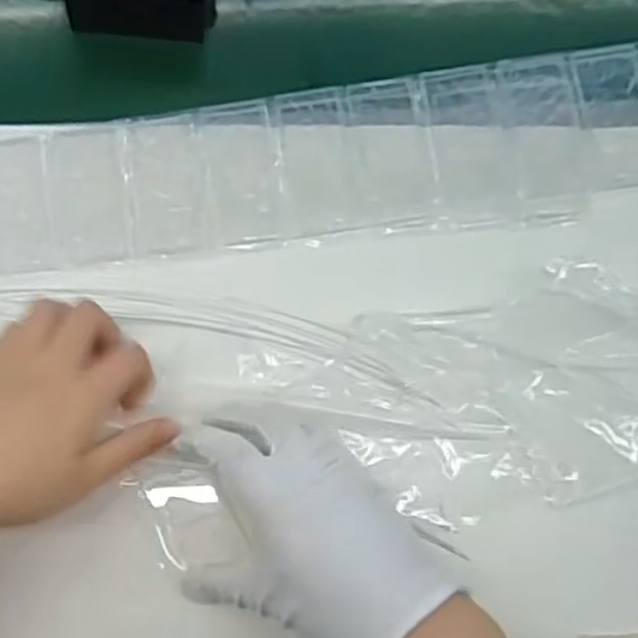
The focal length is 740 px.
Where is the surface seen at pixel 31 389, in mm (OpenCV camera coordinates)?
(-142, 34, 348)

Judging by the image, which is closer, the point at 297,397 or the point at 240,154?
the point at 297,397

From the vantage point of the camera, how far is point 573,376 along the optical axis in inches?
17.64

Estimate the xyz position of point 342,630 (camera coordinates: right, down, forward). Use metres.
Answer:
(0.011, 0.139, 0.326)

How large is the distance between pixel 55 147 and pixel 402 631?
0.332 metres

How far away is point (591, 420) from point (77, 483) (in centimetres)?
27.9

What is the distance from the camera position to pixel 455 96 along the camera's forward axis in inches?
19.65

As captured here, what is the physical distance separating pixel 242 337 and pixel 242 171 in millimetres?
100

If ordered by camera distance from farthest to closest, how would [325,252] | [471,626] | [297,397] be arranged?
[325,252] > [297,397] > [471,626]

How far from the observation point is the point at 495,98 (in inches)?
19.75

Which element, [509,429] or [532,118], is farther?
[532,118]

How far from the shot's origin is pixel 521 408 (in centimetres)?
44.4

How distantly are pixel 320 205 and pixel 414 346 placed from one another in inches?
3.93

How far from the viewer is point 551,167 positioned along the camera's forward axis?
0.496 metres

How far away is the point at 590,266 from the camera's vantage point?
1.573ft

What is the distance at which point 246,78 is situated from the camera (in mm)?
509

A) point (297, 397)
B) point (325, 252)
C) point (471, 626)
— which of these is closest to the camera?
point (471, 626)

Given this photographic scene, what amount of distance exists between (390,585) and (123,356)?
0.177m

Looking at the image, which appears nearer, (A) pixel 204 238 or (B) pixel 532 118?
(A) pixel 204 238

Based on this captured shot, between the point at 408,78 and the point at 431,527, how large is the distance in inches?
10.55

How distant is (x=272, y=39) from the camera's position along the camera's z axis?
504mm

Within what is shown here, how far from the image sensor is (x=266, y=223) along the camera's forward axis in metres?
0.454

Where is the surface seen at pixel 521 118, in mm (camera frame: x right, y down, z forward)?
(113, -114, 500)
